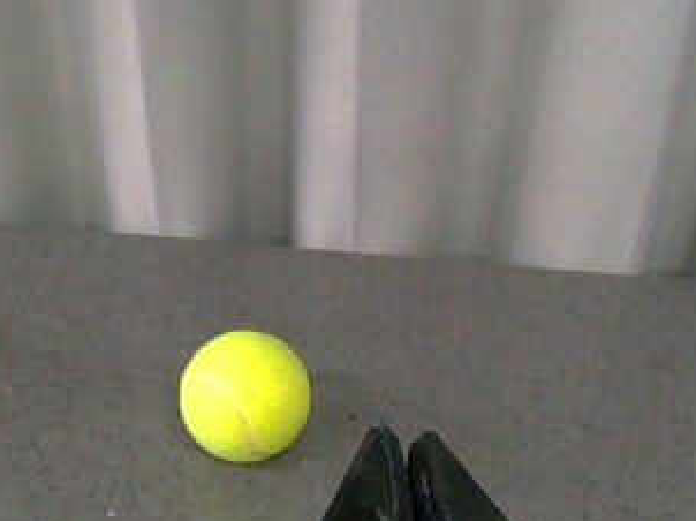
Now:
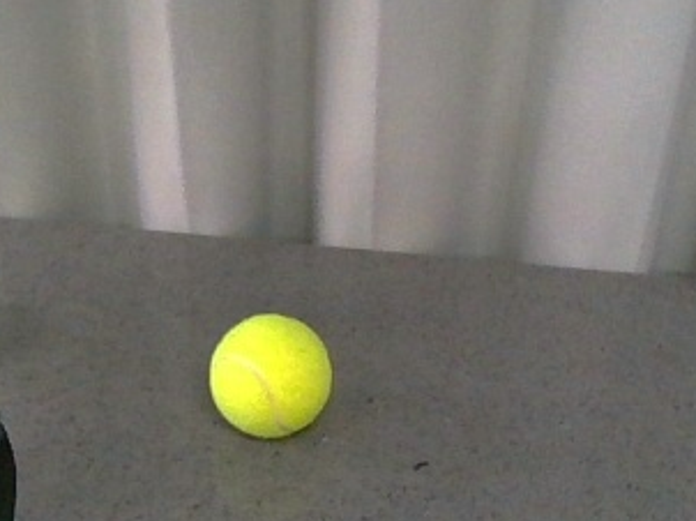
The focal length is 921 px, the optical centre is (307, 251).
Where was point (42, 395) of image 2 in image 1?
[3, 417]
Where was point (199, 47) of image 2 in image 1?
[168, 42]
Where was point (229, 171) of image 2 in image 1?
[202, 172]
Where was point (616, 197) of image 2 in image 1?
[608, 196]
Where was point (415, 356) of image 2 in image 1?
[399, 368]
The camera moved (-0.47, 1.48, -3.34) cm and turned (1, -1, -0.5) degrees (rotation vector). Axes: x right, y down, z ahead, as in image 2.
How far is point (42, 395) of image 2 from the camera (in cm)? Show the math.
In image 1: (3, 417)
Lens distortion: small
Without the rotation = (3, 417) rotated by (-1, 1, 0.5) degrees = (18, 430)
Parallax in y = 430 - 395 = 35 px
Pixels from centre = 430 - 251 = 179 px
Depth = (focal length * move down - pixels from centre * move ahead) / parallax = (921 * 1.48 - 179 * (-3.34)) / 35 = (1363.08 - (-597.86)) / 35 = 1960.94 / 35 = 56.0 cm
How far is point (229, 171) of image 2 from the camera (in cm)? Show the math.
In image 1: (202, 172)
Lens distortion: small
Without the rotation = (202, 172) rotated by (-1, 1, 0.5) degrees = (219, 187)
Parallax in y = 187 - 171 = 16 px
Pixels from centre = 187 - 251 = -64 px
Depth = (focal length * move down - pixels from centre * move ahead) / parallax = (921 * 1.48 - (-64) * (-3.34)) / 16 = (1363.08 - 213.76) / 16 = 1149.32 / 16 = 71.8 cm
